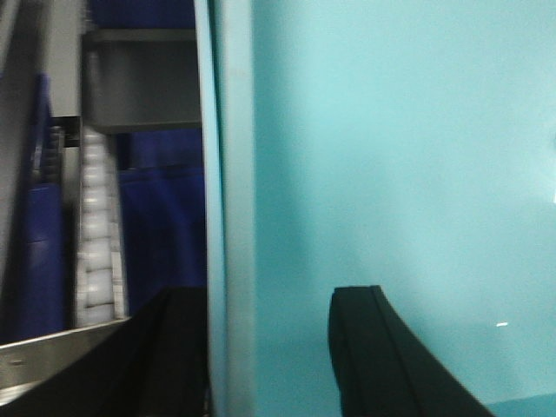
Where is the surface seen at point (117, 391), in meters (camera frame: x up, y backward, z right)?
(-0.032, -0.068, -0.024)

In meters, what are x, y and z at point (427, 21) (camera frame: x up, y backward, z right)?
(0.076, -0.196, 0.072)

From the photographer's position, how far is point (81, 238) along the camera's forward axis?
1.480ft

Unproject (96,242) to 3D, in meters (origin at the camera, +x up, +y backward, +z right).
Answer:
(-0.056, -0.450, -0.178)

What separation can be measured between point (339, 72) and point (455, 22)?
6.1 cm

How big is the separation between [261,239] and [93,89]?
429mm

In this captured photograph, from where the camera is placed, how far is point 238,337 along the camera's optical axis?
8.9cm

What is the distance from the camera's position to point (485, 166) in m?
0.197

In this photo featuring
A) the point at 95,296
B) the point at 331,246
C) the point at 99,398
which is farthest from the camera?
the point at 95,296

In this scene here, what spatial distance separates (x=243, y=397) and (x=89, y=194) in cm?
46.1

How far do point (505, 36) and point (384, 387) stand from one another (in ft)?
0.618

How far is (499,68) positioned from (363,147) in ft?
0.251

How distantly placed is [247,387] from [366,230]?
0.109 metres

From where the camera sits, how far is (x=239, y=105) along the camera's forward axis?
90 millimetres

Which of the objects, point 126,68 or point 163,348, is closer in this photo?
point 163,348

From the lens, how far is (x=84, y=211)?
1.580 feet

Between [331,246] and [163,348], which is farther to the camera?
[331,246]

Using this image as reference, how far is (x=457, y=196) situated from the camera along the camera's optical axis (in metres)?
0.194

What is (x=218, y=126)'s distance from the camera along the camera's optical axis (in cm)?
10.0

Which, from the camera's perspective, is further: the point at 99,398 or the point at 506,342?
the point at 506,342

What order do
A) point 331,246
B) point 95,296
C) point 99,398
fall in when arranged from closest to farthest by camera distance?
point 99,398 < point 331,246 < point 95,296

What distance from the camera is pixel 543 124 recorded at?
0.201 metres

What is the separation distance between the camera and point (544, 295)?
19.9cm
